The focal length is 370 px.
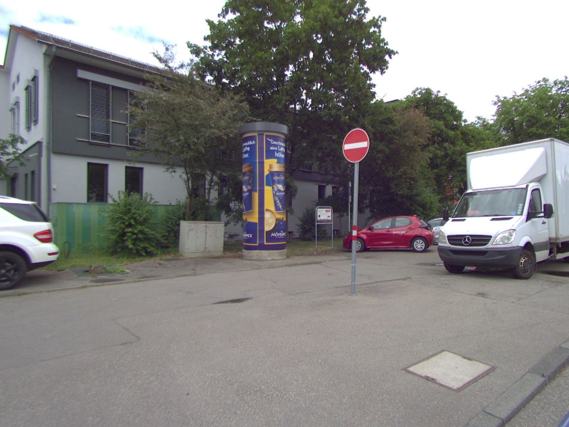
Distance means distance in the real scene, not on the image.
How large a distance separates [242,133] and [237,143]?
4.04 ft

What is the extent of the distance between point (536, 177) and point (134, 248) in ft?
38.2

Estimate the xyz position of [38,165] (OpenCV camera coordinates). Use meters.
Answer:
(-9.37, -1.77, 14.43)

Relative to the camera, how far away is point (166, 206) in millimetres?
14624

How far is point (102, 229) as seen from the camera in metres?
12.0

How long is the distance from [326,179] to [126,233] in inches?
502

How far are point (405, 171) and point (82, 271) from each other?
14.8 metres

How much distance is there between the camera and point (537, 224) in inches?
335

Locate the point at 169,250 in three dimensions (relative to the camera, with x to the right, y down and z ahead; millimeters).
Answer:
(-4045, 1242, 13092)

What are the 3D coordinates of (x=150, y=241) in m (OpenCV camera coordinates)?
(-4.37, 0.88, 12.18)

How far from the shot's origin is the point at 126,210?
11.8m

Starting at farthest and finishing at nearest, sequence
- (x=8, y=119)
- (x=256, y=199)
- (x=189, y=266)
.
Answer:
(x=8, y=119) > (x=256, y=199) > (x=189, y=266)

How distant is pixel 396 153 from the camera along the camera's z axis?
738 inches

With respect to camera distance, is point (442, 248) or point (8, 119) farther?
point (8, 119)

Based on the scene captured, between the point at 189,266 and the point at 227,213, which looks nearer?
the point at 189,266

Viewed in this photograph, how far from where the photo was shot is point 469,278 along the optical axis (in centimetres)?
802

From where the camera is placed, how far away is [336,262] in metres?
10.9

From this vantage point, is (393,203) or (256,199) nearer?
(256,199)

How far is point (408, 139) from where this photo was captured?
56.8 feet

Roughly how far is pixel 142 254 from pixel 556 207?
39.2 feet

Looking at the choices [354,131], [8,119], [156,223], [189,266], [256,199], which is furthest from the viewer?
[8,119]

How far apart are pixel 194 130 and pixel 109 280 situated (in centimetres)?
576

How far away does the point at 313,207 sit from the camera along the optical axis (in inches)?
797
